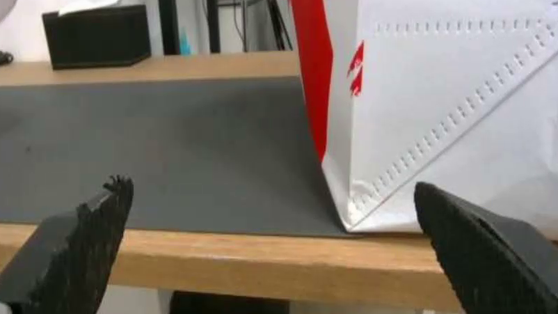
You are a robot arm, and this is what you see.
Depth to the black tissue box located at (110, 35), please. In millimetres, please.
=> 750 mm
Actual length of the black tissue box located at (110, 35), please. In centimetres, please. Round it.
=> 23 cm
